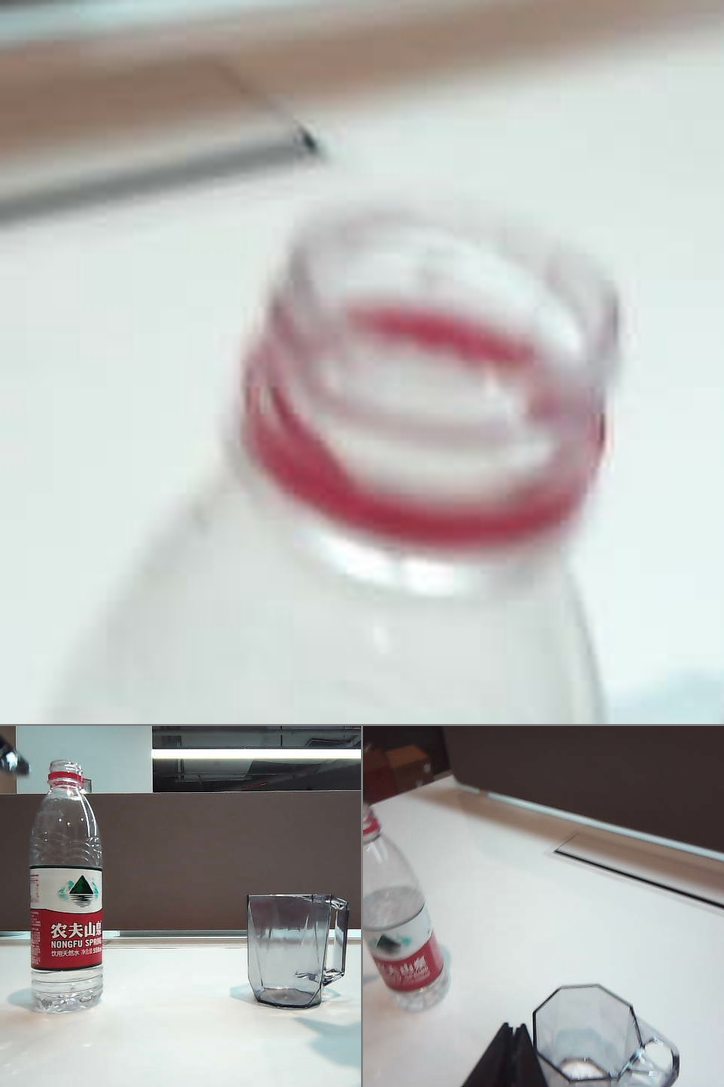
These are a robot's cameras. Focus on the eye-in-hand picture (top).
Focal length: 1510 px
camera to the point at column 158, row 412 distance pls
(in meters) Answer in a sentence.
Along the camera's viewing axis, the point at column 158, row 412 is 0.469 meters out.

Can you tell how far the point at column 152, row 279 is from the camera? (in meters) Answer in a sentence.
From where the picture was taken, the point at column 152, row 279 is about 0.530 meters away.

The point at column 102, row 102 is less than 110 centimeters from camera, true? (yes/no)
Yes.

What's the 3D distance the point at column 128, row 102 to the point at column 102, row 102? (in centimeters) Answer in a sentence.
Taking depth into account, the point at column 128, row 102 and the point at column 102, row 102 are 1.1 centimeters apart.

